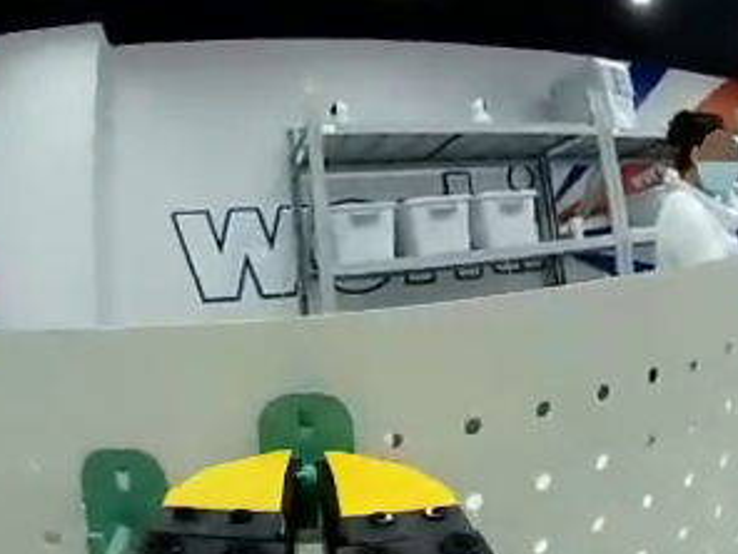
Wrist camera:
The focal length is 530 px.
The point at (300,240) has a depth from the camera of two hundred fifty-nine centimetres.
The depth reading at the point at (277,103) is two hundred sixty-seven centimetres.
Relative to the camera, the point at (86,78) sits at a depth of two hundred twelve centimetres.
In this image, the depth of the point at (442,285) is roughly two hundred eighty-two centimetres.
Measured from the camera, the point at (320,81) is two hundred seventy-five centimetres away.
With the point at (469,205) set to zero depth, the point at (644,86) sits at one hundred fifteen centimetres.
